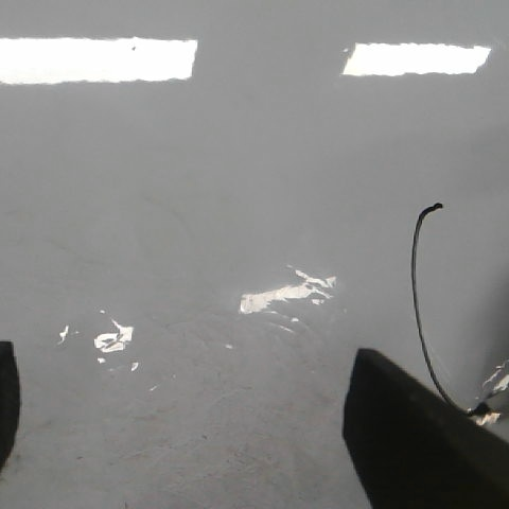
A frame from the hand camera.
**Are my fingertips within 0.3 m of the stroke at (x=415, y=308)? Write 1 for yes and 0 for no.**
1

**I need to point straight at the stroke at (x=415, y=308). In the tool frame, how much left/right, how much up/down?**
0.119 m to the right, then 0.059 m down

